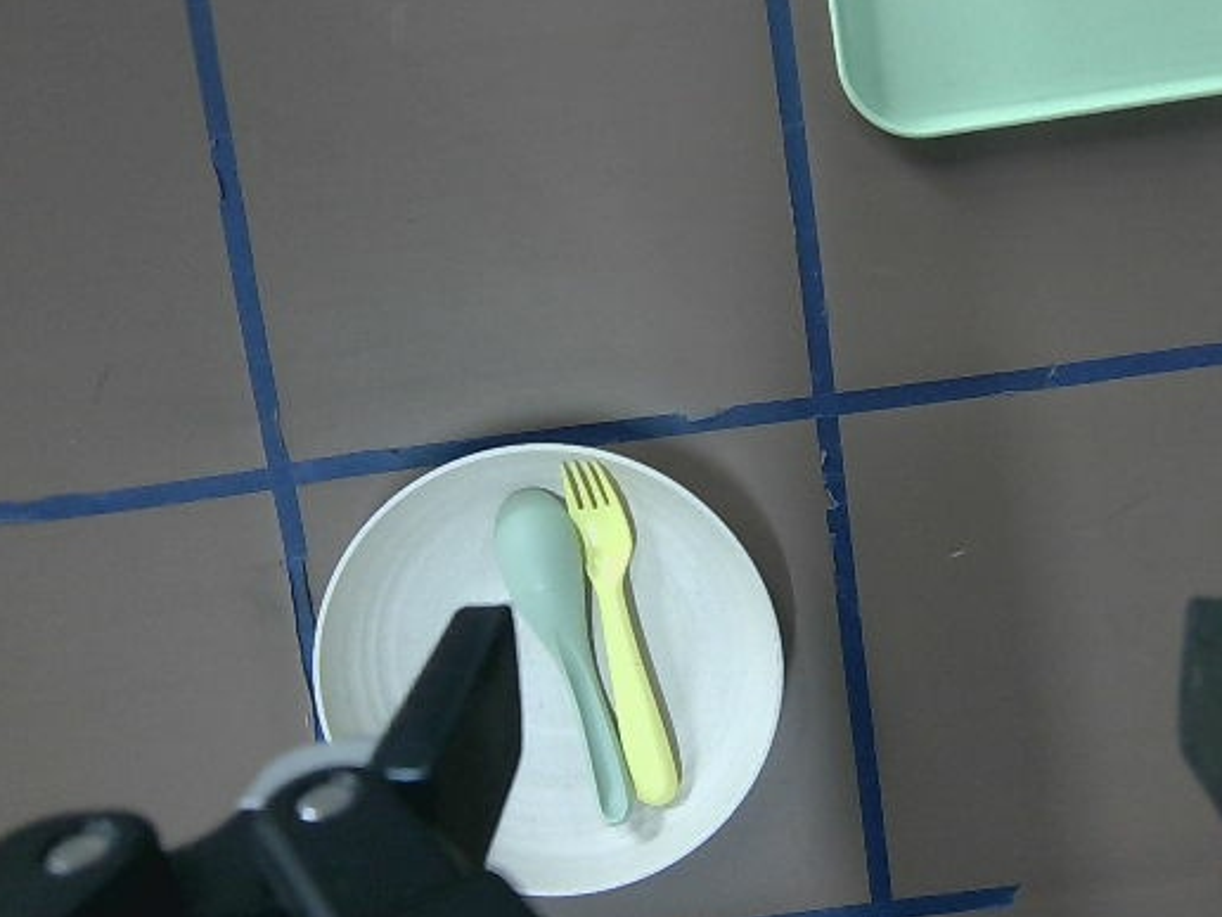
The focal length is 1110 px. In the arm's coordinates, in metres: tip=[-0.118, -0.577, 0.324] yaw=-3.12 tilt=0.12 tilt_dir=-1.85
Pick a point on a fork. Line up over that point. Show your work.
Fork: pixel (597, 510)
Where the gripper would land: (785, 387)
Gap right in the picture ≈ -0.083 m
Gap up in the picture ≈ -0.052 m
Picture right, in the arm's axes = (cos(yaw), sin(yaw)) = (cos(-3.12), sin(-3.12)) = (-1.000, -0.022)
Picture up, in the arm's axes = (-sin(yaw), cos(yaw)) = (0.022, -1.000)
Move = gap right × picture right + gap up × picture up = -0.083 × (-1.000, -0.022) + (-0.052) × (0.022, -1.000) = (0.082, 0.054) m
Target = tip + move = (-0.118, -0.577) + (0.082, 0.054) = (-0.036, -0.523) m
Length of the move = √(0.082² + 0.054²) = 0.098 m
Lined up before moving (within 0.02 m)? 0.098 ≥ 0.02, so no
